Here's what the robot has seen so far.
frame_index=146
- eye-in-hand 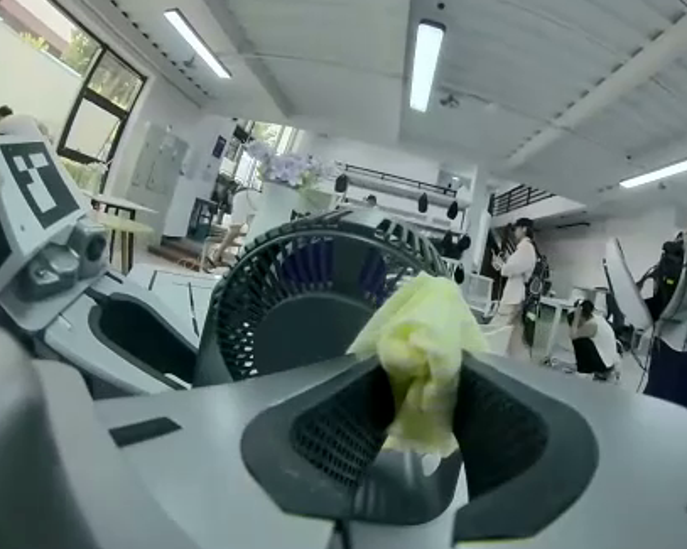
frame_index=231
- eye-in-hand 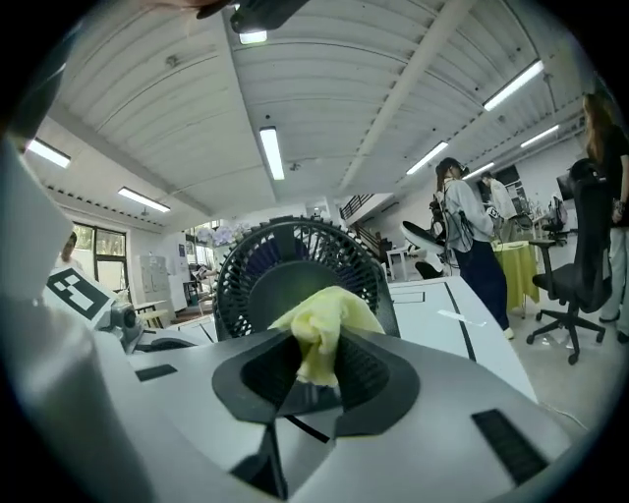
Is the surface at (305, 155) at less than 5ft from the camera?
no
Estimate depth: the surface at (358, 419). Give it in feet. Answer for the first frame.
0.3ft
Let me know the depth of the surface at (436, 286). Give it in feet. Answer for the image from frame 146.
0.3ft
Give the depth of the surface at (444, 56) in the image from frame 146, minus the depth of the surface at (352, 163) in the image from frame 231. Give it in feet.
-4.1ft
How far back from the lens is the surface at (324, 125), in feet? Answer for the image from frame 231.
6.1ft
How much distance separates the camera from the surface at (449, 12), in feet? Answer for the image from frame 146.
4.0ft
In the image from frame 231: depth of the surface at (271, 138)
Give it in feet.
5.0ft
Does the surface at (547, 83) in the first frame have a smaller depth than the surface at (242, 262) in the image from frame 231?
no
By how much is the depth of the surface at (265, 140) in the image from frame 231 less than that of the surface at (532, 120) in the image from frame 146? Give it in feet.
1.7ft
